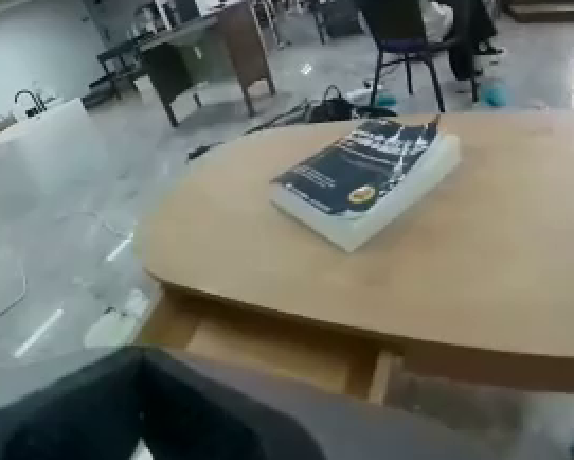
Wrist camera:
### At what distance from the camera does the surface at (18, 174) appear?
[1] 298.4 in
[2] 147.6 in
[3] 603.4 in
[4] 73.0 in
4

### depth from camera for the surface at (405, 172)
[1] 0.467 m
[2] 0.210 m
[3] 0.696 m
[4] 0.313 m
1

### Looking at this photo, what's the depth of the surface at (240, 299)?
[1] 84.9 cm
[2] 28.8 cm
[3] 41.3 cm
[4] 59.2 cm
3

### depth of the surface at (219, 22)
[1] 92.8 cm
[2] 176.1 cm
2

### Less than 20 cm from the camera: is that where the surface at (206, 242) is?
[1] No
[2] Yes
1

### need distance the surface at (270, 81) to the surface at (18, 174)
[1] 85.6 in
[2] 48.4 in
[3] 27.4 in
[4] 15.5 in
1

